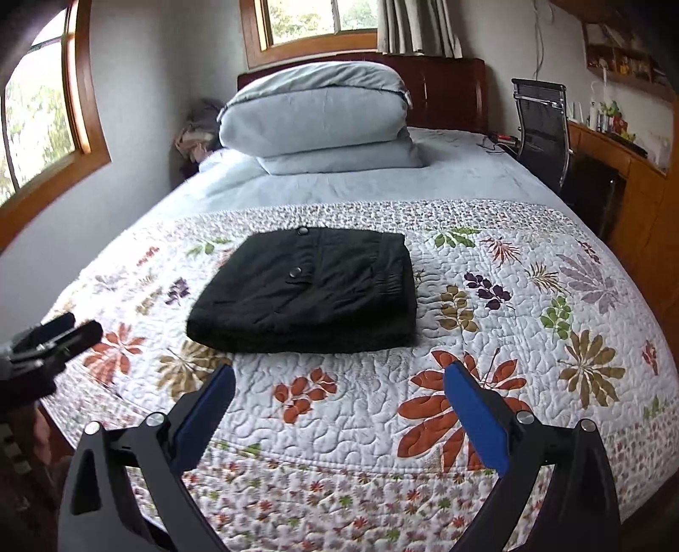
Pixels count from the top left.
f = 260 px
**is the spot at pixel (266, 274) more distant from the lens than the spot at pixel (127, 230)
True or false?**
false

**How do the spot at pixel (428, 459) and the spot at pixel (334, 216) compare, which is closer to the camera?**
Of the two, the spot at pixel (428, 459) and the spot at pixel (334, 216), the one nearest the camera is the spot at pixel (428, 459).

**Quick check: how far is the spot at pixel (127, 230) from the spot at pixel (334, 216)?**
The spot at pixel (127, 230) and the spot at pixel (334, 216) sit about 37.9 in from each other.

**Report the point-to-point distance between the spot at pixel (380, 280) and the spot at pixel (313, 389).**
The Euclidean distance from the spot at pixel (380, 280) to the spot at pixel (313, 389) measures 6.5 in.

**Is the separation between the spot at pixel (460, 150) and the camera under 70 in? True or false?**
true

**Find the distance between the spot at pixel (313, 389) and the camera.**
In this image, the depth of the spot at pixel (313, 389) is roughly 12.5 in.

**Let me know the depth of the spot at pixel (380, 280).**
From where the picture was taken, the spot at pixel (380, 280) is about 13.3 in away.

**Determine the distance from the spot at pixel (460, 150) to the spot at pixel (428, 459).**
The real-world distance between the spot at pixel (460, 150) and the spot at pixel (428, 459) is approximately 52.2 in.

